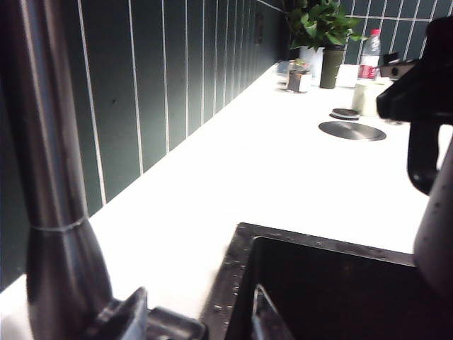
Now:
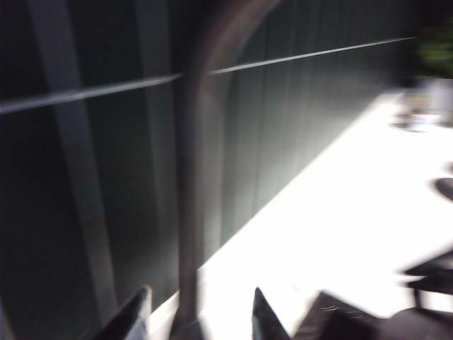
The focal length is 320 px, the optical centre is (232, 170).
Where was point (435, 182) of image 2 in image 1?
[320, 125]
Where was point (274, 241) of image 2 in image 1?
[180, 194]
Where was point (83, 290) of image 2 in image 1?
out of view
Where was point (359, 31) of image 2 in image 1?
out of view
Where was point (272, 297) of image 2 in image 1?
[188, 244]
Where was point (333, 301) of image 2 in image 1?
[254, 230]
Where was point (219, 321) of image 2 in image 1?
[127, 282]
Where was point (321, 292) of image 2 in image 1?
[241, 226]
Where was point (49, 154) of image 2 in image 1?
out of view
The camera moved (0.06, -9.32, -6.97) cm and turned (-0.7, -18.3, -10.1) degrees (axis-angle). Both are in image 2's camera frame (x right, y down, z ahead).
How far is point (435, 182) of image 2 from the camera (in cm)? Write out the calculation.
Same point in image 1: (320, 125)
Lens distortion: small
Corrected for the turn = (320, 125) rotated by (0.7, 18.3, 10.1) degrees = (454, 142)
Shift in y = 142 - 182 = -40 px
Pixels from centre = 142 - 170 = -28 px
Depth = (focal length * move down - pixels from centre * move ahead) / shift = (320 * (-9.32) - (-28) * (-6.97)) / (-40) = (-2982.4 - 195.16) / (-40) = -3177.56 / (-40) = 79.4 cm
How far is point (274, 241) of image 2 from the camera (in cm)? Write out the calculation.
Same point in image 1: (180, 194)
Lens distortion: small
Corrected for the turn = (180, 194) rotated by (0.7, 18.3, 10.1) degrees = (279, 190)
Shift in y = 190 - 241 = -51 px
Pixels from centre = 190 - 170 = 20 px
Depth = (focal length * move down - pixels from centre * move ahead) / shift = (320 * (-9.32) - 20 * (-6.97)) / (-51) = (-2982.4 - (-139.4)) / (-51) = -2843 / (-51) = 55.7 cm
